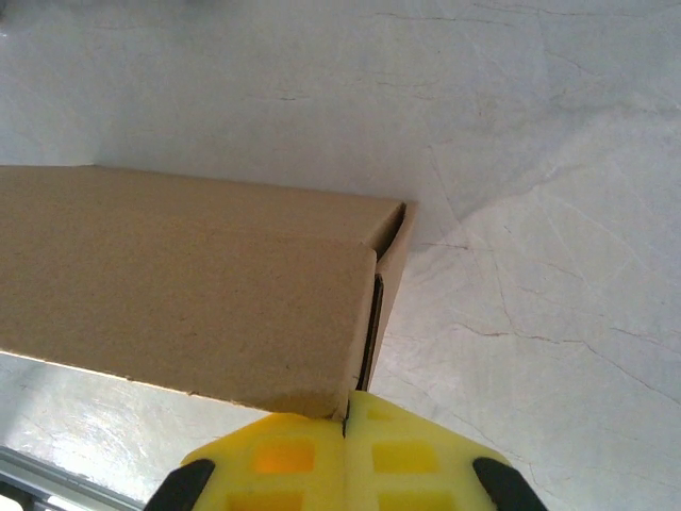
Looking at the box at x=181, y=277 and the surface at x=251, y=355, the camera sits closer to the surface at x=251, y=355.
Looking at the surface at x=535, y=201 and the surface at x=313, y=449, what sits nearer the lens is the surface at x=313, y=449.
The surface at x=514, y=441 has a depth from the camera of 25.4 cm.
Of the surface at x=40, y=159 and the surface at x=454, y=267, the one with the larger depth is the surface at x=40, y=159.
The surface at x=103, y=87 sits 24.9 cm from the camera.
